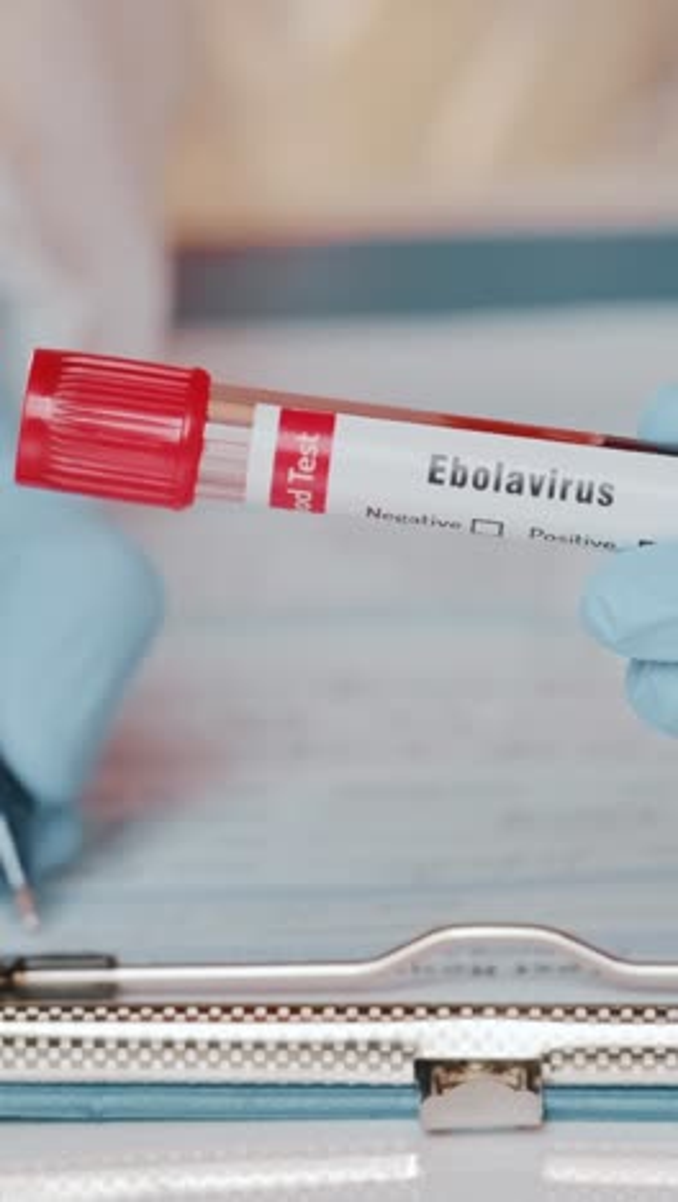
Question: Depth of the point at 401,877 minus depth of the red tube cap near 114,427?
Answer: 6.1 centimeters

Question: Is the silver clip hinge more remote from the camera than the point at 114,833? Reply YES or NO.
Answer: NO

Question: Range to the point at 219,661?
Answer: 52.2 centimeters

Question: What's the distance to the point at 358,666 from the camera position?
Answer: 51.8 centimeters

